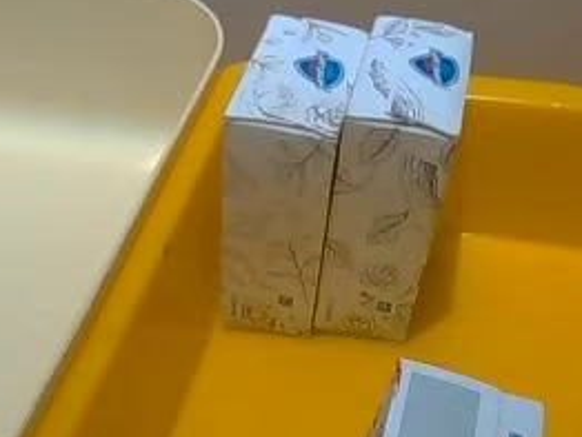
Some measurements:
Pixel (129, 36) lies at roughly 39.7 cm from the camera.
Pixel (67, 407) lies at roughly 23.0 cm from the camera.
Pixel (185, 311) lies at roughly 30.3 cm from the camera.
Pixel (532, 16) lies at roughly 35.4 cm from the camera.
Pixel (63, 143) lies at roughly 42.8 cm from the camera.
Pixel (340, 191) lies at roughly 28.3 cm from the camera.
